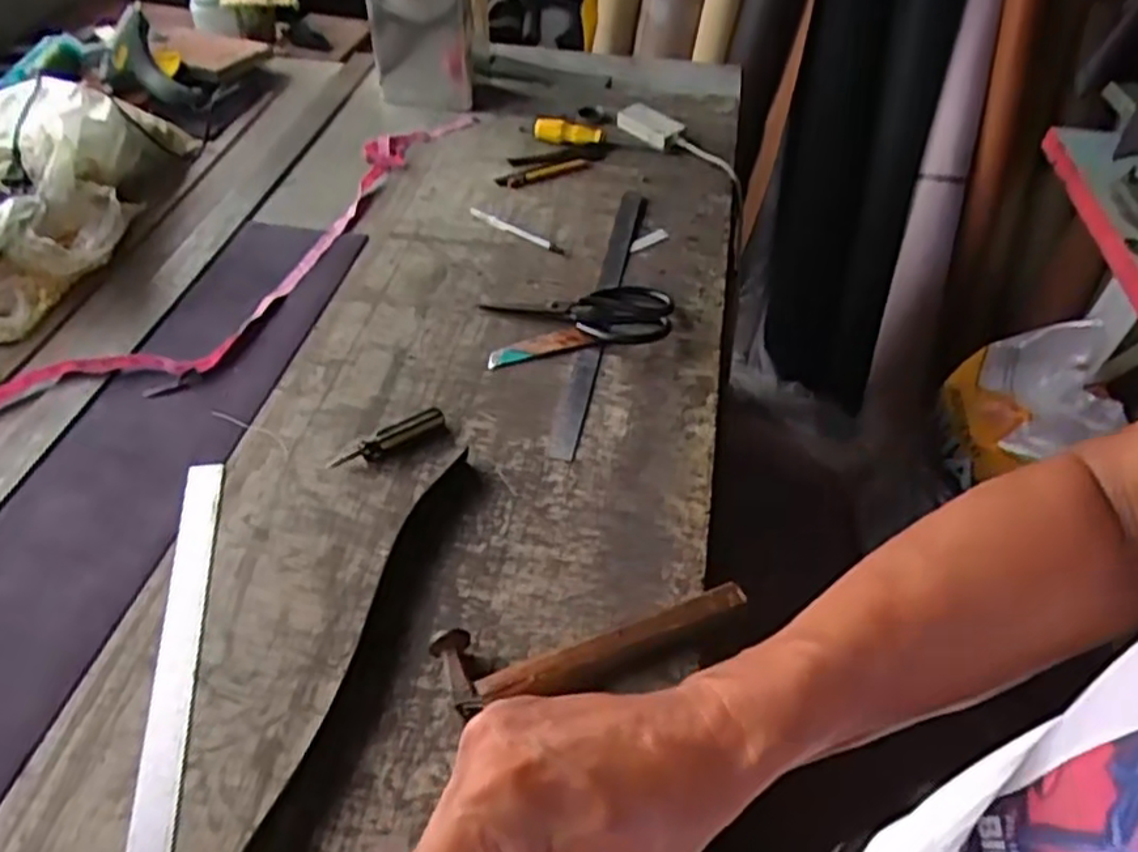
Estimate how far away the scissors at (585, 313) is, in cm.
90.3
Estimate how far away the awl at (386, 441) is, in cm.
77.0
